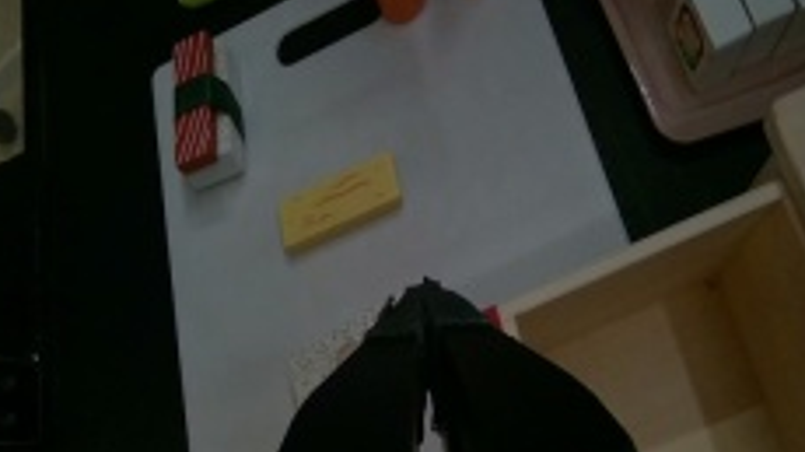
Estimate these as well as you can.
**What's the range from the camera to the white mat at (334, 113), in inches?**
14.6 inches

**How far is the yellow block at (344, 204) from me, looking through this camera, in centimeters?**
33.5 centimeters

